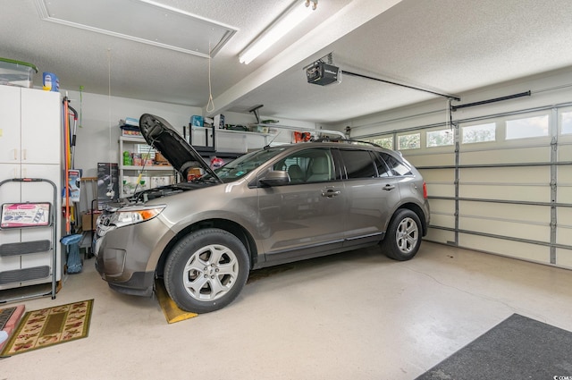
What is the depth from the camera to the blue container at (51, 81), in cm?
292.8
